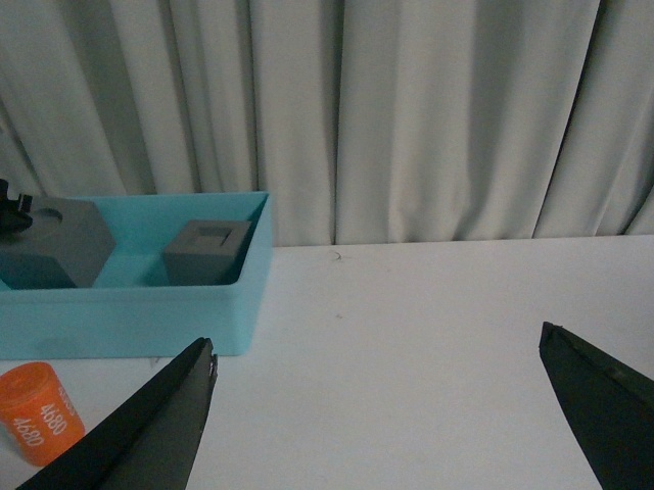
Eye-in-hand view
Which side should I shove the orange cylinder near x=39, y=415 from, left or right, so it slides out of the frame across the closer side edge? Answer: Right.
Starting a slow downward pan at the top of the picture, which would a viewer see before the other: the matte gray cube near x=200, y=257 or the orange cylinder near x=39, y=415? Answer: The matte gray cube.
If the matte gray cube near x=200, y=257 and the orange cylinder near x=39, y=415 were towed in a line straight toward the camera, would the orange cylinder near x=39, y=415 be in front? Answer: Yes.
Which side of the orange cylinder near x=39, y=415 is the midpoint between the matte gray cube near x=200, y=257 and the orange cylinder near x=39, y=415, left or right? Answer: Right.
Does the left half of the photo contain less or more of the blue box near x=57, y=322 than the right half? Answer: More.
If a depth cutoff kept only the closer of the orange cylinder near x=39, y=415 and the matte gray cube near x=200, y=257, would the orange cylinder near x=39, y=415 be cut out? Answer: No.
